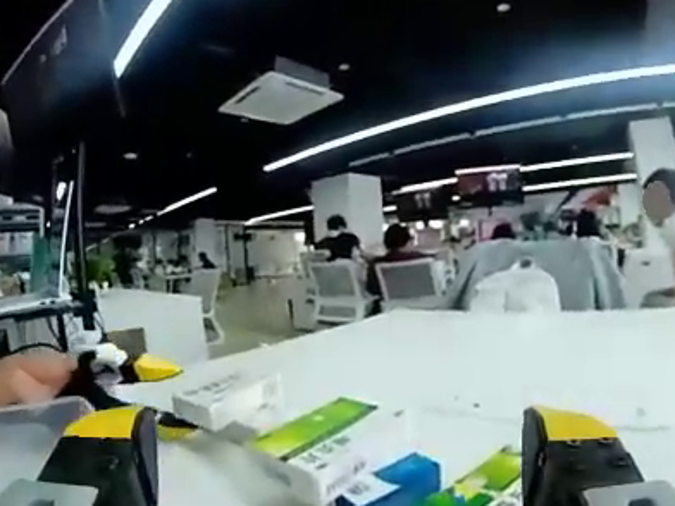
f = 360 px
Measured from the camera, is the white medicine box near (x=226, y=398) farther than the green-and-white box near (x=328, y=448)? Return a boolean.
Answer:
true
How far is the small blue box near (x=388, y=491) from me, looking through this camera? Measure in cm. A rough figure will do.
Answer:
about 21 cm
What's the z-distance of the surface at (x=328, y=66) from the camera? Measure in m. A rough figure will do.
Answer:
about 3.20 m
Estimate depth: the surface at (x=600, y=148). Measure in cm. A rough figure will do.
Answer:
about 434 cm
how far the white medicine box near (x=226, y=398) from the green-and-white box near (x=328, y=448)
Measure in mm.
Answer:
about 158 mm
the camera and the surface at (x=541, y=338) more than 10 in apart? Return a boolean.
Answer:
true
